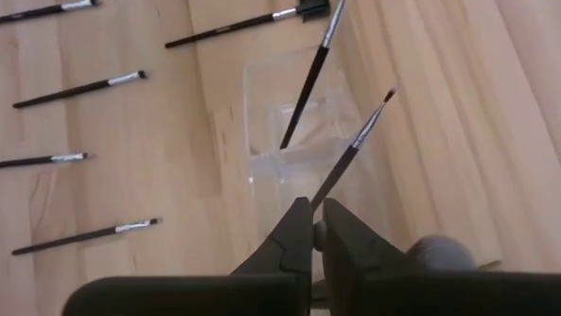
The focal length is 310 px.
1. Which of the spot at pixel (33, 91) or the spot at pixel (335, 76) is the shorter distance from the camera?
spot at pixel (335, 76)
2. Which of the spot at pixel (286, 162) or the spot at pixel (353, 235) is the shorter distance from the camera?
spot at pixel (353, 235)
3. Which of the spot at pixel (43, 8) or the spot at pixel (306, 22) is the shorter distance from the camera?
spot at pixel (306, 22)
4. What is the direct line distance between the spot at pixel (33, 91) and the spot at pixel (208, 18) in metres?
0.189
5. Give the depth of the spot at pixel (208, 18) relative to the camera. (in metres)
0.286
